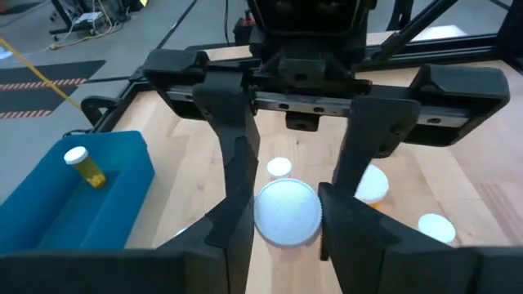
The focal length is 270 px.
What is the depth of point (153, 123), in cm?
47.8
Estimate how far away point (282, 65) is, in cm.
13.6
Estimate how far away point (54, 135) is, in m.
1.972
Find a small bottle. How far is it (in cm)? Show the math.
Location: (77, 158)
Endpoints: (70, 150), (104, 184)
Size in pixels = √((104 − 70)² + (184 − 150)²) = 48 px
True size ≈ 6.5 cm
Depth = focal length × true size / size in pixels = 270 × 6.5 / 48 = 36.6 cm
